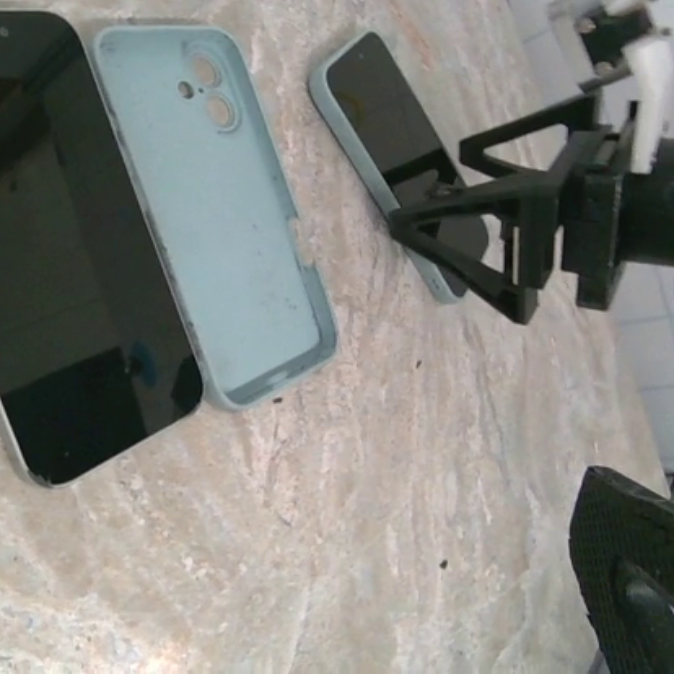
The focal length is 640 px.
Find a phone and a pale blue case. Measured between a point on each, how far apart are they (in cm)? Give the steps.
Phone: at (8, 161), depth ≈ 19.5 cm
Pale blue case: at (212, 189), depth ≈ 25.7 cm
Difference across the image ≈ 5.8 cm
Depth difference = 25.7 - 19.5 = 6.2 cm
Straight-line distance = √(difference across the image² + depth difference²) = √(5.8² + 6.2²) = 8.5 cm
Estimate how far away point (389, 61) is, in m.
0.35
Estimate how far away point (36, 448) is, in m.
0.18
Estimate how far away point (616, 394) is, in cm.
50.0
